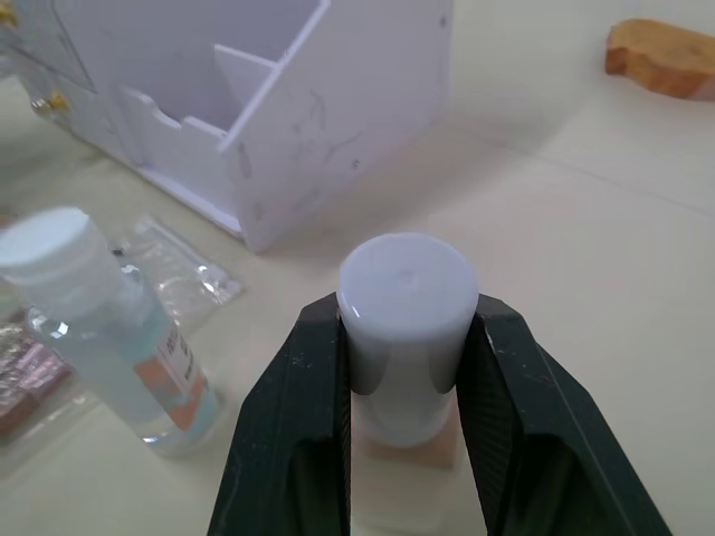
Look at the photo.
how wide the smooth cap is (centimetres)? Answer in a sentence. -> It measures about 2.2 cm.
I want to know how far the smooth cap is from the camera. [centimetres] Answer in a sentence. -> I'd say 7.7 cm.
